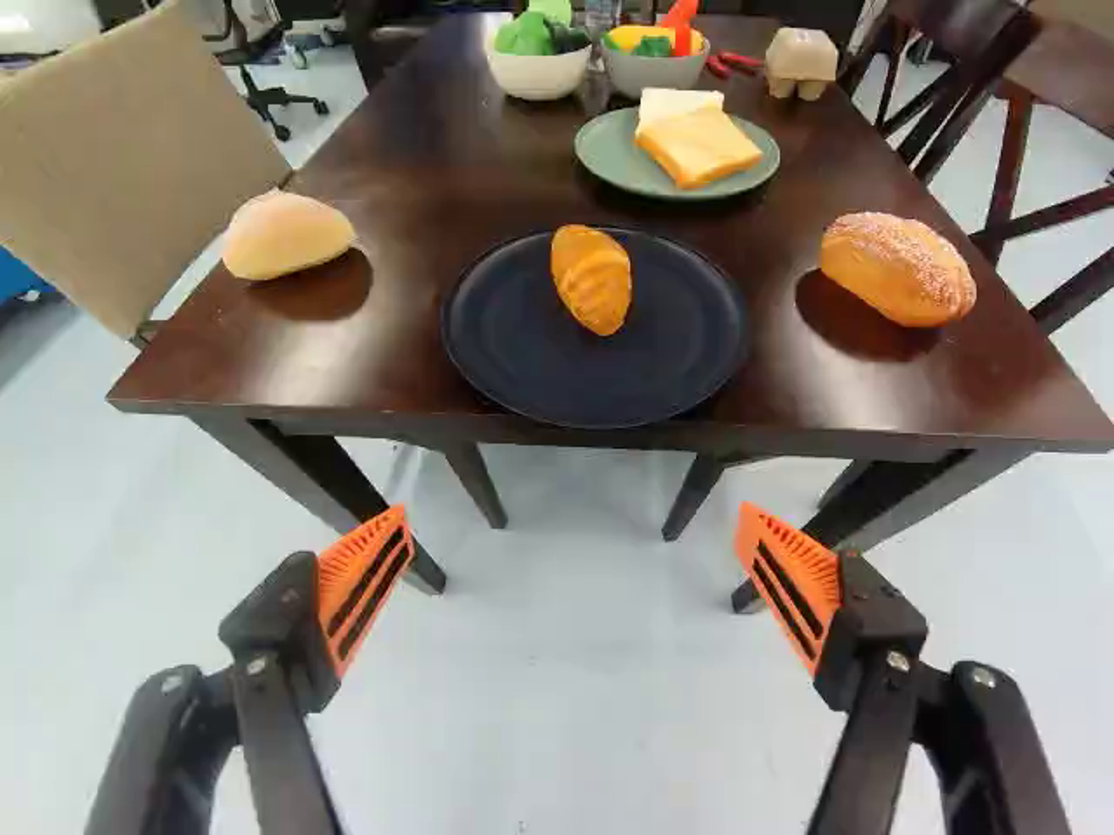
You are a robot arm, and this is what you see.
### 2.7 centimeters: is the loaf located at (589, 265) wider than that? Answer yes or no.
Yes.

### What would a ruler say the bun located at (888, 260) is, lengthwise? (Unit: cm) A rough figure will do. Reply in plain English.
13 centimeters end to end.

### depth from camera for the loaf located at (589, 265)
(Unit: cm) A rough figure will do. Reply in plain English.
The loaf located at (589, 265) sits about 34 centimeters away.

